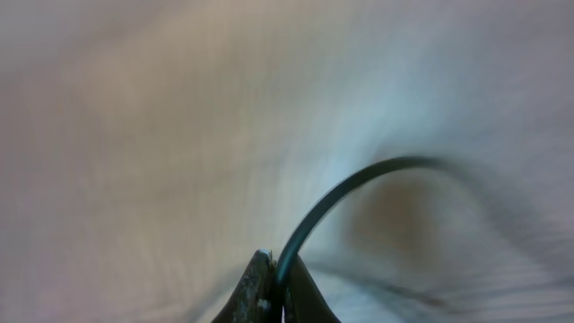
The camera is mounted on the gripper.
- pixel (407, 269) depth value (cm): 18
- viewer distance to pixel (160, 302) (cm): 24
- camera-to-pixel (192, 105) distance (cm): 23
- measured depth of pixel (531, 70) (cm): 16
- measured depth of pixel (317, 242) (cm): 20
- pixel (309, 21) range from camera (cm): 20
